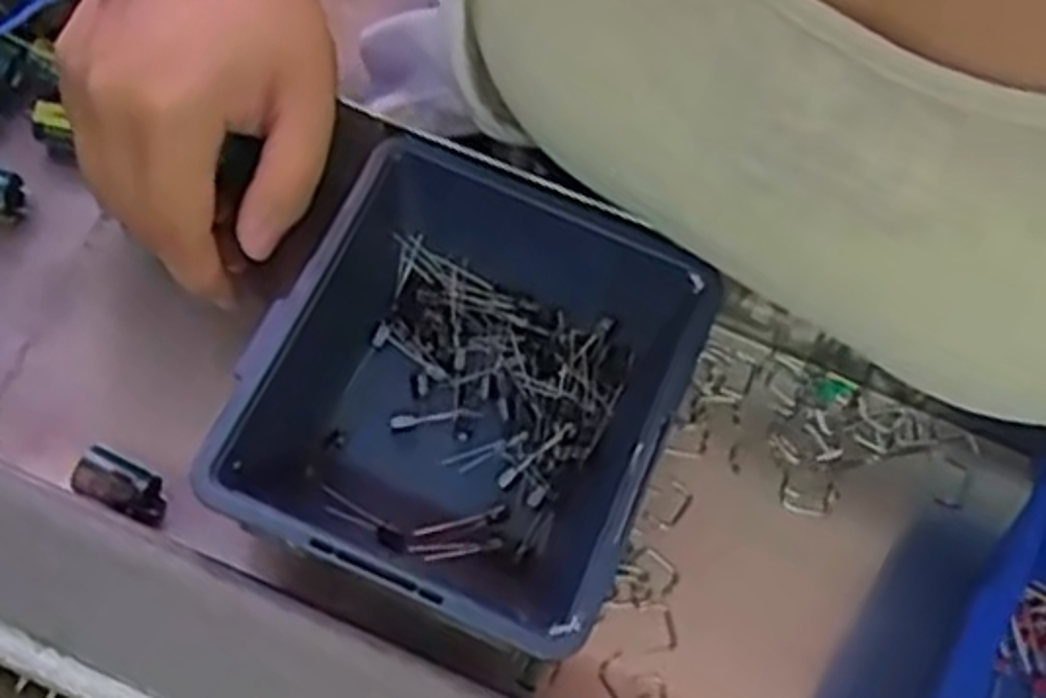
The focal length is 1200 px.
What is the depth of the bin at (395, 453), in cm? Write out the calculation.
Edge pixels: (553, 192), (377, 579)
True size ≈ 13.6 cm
Apparent size = √((553 − 377)² + (579 − 192)²) = 425 px
Depth = focal length × true size / apparent size = 1200 × 13.6 / 425 = 38.4 cm
